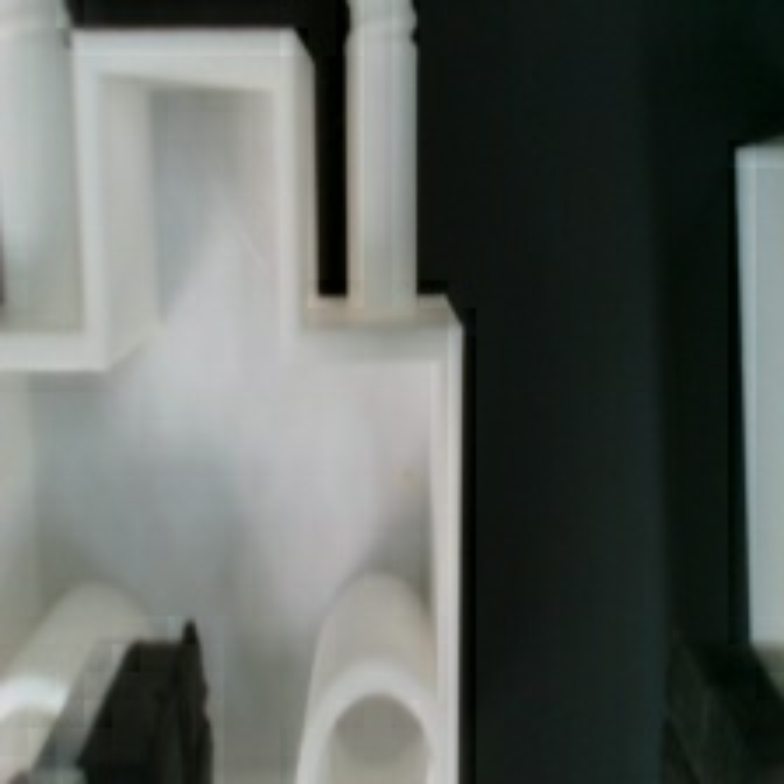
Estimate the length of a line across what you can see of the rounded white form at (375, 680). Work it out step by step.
Physical size ~ 2.8 cm
Edge pixels: (313, 680), (435, 680)
Apparent size = 435 - 313 = 122 px
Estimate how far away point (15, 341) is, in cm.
10.6
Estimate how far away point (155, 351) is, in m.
0.131
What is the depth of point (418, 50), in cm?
12.7
